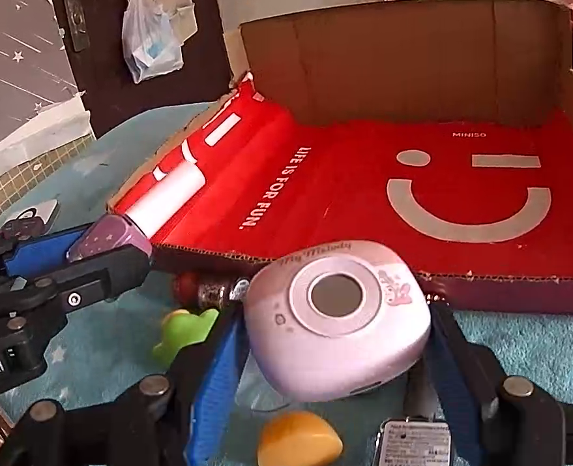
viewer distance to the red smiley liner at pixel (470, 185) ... 30.5cm.
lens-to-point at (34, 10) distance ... 70.4cm.
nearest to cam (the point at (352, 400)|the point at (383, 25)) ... The point at (352, 400).
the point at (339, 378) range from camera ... 9.3cm.
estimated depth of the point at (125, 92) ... 110.2cm.
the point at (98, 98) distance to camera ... 101.0cm.
